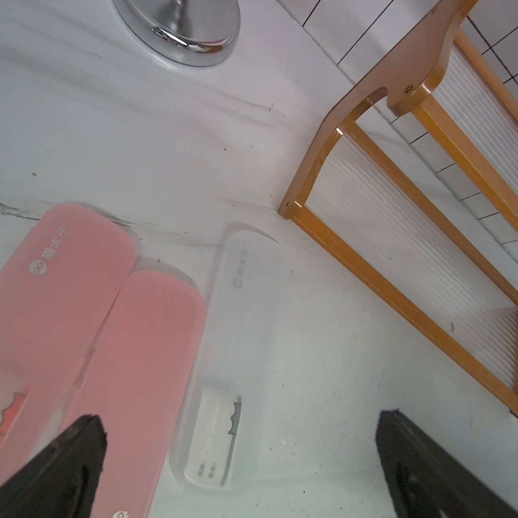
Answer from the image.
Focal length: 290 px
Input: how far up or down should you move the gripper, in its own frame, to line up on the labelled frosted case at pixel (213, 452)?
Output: 0.161 m down
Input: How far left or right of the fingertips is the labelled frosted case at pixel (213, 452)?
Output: 0.014 m to the left
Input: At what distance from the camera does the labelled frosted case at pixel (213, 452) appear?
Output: 0.249 m
